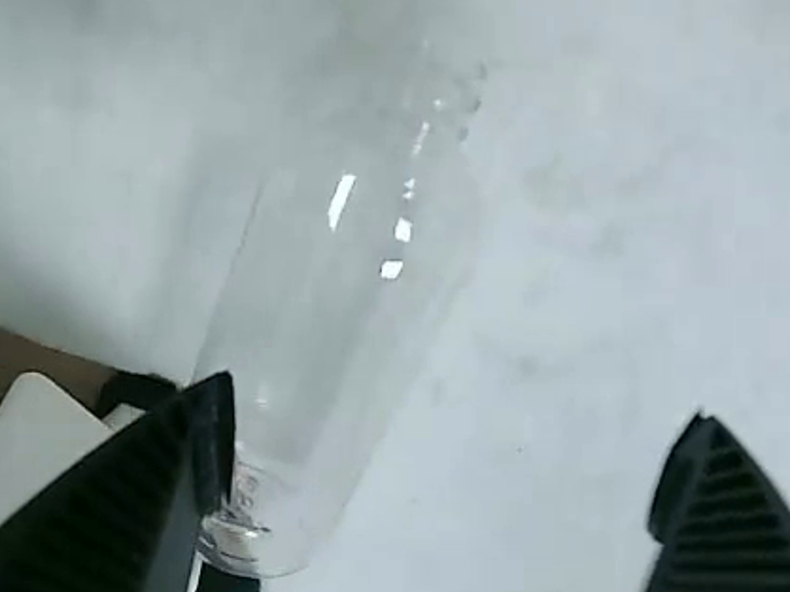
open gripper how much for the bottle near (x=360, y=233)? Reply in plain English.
Probably around 4.7cm.

